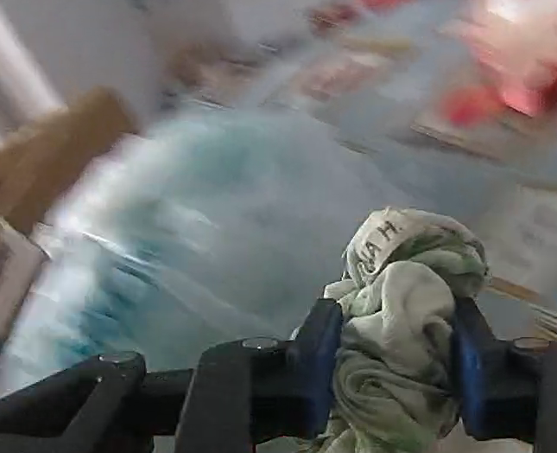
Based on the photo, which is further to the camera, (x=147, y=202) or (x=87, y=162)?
(x=87, y=162)

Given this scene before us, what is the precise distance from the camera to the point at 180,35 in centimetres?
234.3

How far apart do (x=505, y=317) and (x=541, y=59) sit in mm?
186

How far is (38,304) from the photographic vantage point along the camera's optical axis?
0.305 meters

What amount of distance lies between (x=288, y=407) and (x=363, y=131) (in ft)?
1.353

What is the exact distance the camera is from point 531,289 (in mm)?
274

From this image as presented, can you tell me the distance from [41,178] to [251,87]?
302mm

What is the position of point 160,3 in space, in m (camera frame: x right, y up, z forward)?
(-0.458, 0.807, 2.279)

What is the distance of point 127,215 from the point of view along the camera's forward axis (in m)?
0.312

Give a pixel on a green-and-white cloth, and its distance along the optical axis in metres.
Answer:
(400, 343), 0.120 metres

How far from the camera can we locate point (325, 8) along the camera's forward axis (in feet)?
6.856

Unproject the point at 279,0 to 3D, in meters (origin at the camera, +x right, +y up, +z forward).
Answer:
(-0.012, 0.768, 2.128)

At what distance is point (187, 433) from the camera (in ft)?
0.248

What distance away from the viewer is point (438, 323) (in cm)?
12.0

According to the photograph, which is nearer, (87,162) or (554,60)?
(554,60)

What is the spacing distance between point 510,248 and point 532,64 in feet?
0.463

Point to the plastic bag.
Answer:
(175, 231)

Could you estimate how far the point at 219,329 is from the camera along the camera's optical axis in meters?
0.280

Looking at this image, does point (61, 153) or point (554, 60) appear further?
point (61, 153)
